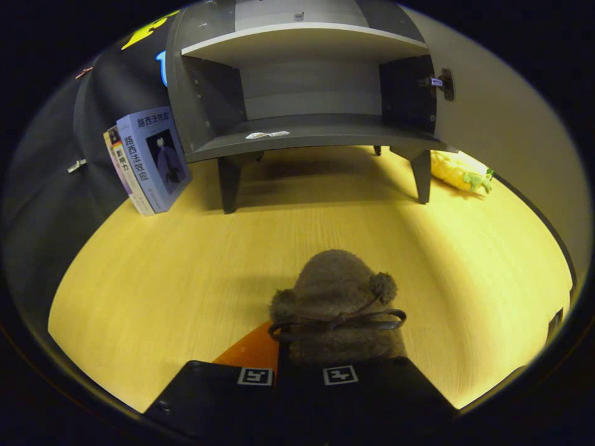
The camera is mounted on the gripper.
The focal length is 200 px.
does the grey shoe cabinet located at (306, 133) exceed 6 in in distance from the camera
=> Yes.
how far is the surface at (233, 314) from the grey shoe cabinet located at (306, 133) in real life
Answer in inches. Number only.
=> 10.3
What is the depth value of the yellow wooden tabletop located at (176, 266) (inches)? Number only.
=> 9.8
